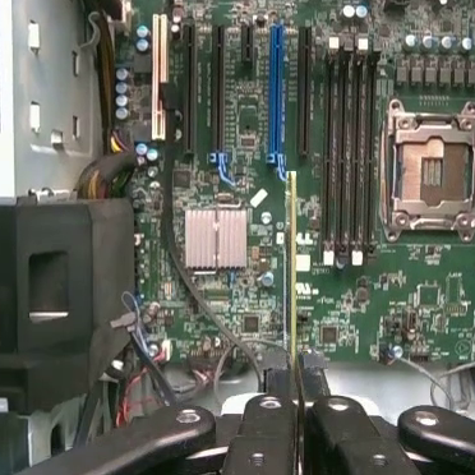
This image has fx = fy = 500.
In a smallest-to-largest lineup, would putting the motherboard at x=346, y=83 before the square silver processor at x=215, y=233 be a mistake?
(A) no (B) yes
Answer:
B
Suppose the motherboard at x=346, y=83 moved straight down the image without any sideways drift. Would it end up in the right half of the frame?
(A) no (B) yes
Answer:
B
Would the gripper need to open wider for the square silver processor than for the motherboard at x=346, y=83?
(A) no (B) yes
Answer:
A
